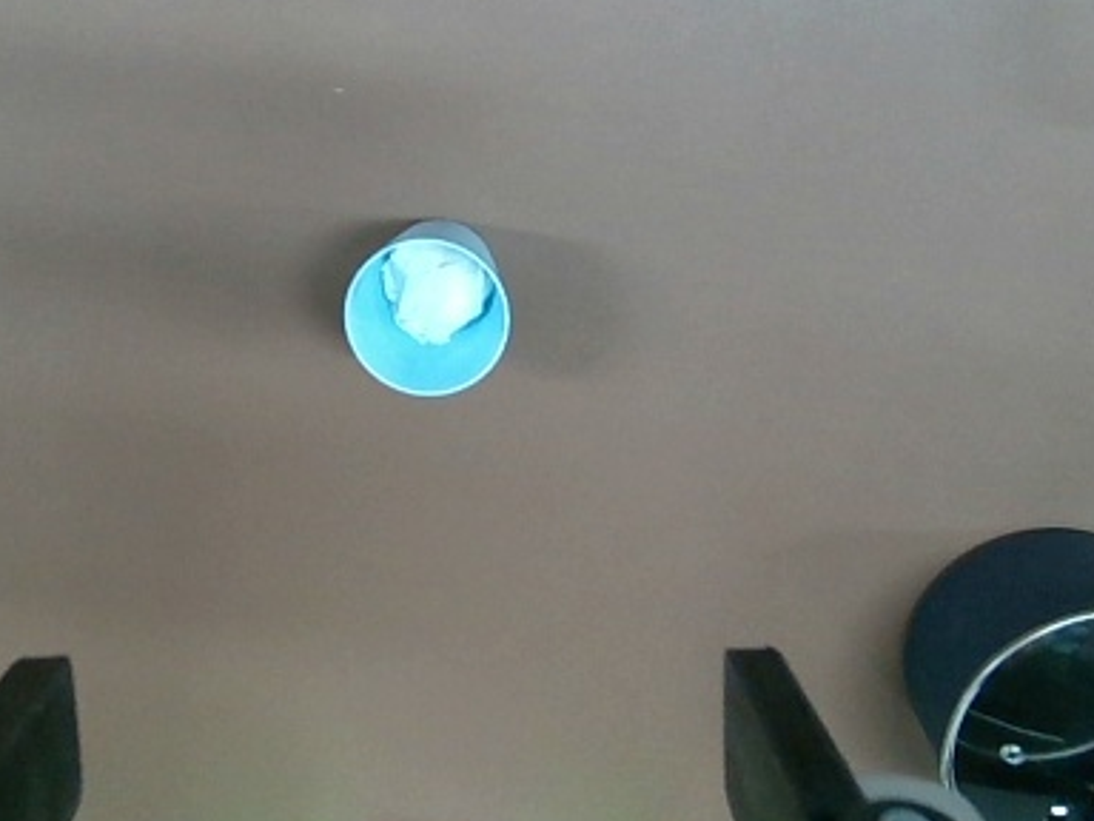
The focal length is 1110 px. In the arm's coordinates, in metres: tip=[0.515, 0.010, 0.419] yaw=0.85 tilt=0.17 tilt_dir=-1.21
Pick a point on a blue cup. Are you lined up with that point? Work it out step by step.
Blue cup: pixel (423, 372)
Spot straight below the gripper: (512, 166)
Error right in the picture ≈ -0.041 m
Error up in the picture ≈ -0.094 m
Picture right, in the arm's axes = (cos(yaw), sin(yaw)) = (cos(0.85), sin(0.85)) = (0.660, 0.751)
Picture up, in the arm's axes = (-sin(yaw), cos(yaw)) = (-0.751, 0.660)
Move = error right · picture right + error up · picture up = -0.041 · (0.660, 0.751) + (-0.094) · (-0.751, 0.660) = (0.044, -0.093) m
Goal = tip + move = (0.515, 0.010) + (0.044, -0.093) = (0.559, -0.083) m
Length of the move = √(0.044² + (-0.093)²) = 0.103 m
Lined up (within 0.02 m)? 0.103 ≥ 0.02, so no
